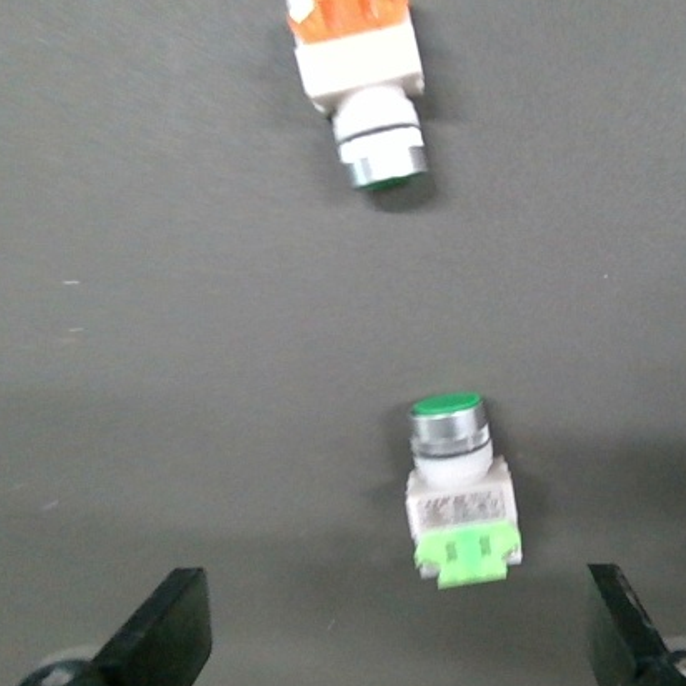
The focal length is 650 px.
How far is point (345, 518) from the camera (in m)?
0.249
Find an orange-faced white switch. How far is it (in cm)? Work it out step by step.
Position in the image: (347, 15)
Opposite edges: (306, 88), (420, 64)
Apparent size = sqrt((420 - 306)^2 + (88 - 64)^2) = 116 px
Physical size: about 3.6 cm
Distance = focal length * physical size / apparent size = 650 * 3.6 / 116 = 20.2 cm
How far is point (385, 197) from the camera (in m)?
0.230
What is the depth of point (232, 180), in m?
0.228
